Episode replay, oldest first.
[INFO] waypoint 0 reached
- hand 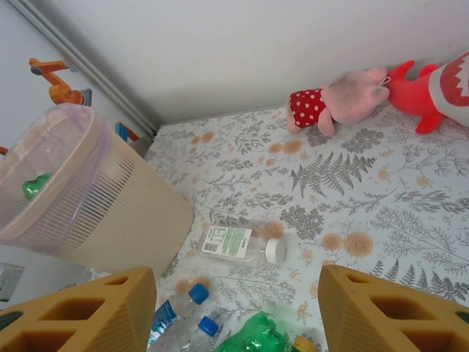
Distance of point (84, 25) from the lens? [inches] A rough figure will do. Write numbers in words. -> thirty inches
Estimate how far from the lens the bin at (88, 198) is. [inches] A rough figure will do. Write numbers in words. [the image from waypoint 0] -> seventeen inches
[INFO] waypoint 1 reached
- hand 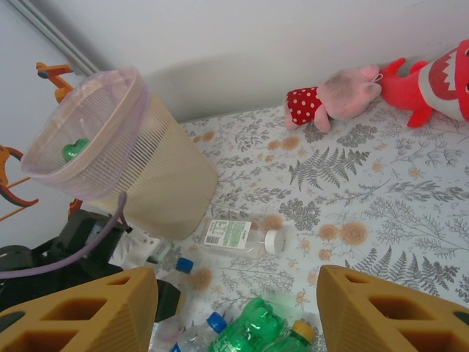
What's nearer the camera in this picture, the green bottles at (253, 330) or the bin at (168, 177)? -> the green bottles
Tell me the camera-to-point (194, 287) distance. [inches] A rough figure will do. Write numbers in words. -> twenty-two inches
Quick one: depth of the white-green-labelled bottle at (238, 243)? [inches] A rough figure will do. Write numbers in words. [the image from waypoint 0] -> twenty inches
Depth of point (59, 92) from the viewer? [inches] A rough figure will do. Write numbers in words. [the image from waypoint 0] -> thirty inches
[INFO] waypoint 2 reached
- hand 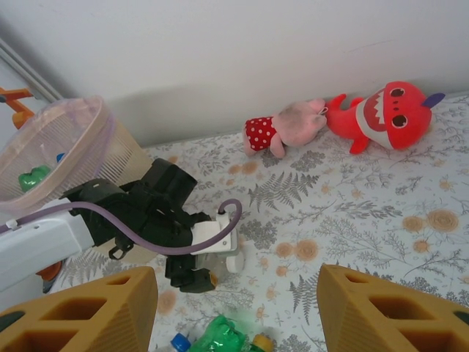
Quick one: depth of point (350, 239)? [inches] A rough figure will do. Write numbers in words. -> nineteen inches
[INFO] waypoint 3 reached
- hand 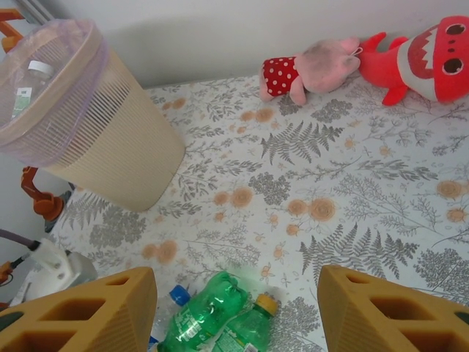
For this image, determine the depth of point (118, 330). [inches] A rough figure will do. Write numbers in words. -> three inches
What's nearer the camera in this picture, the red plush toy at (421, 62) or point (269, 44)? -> the red plush toy at (421, 62)
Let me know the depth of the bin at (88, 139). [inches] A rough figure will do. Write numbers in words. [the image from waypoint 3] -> seventeen inches
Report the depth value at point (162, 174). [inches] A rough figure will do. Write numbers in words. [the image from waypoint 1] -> twenty-one inches
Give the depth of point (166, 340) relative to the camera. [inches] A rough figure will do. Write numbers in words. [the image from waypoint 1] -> twenty inches
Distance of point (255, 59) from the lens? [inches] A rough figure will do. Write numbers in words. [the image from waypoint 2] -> twenty-five inches
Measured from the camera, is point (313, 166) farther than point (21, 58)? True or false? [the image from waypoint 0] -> false
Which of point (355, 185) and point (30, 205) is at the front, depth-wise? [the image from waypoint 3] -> point (355, 185)
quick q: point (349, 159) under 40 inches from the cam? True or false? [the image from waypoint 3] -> true
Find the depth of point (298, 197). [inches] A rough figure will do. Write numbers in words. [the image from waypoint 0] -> twenty-one inches
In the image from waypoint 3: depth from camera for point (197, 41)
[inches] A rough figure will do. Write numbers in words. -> twenty-eight inches
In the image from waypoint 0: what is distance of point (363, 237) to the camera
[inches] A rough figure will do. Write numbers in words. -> seventeen inches
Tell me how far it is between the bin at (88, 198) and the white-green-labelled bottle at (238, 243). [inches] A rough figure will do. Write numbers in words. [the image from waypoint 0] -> ten inches
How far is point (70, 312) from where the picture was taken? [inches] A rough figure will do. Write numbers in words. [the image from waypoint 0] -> three inches
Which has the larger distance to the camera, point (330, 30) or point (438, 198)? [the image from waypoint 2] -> point (330, 30)
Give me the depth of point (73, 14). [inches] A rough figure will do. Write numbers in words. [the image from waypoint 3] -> thirty inches
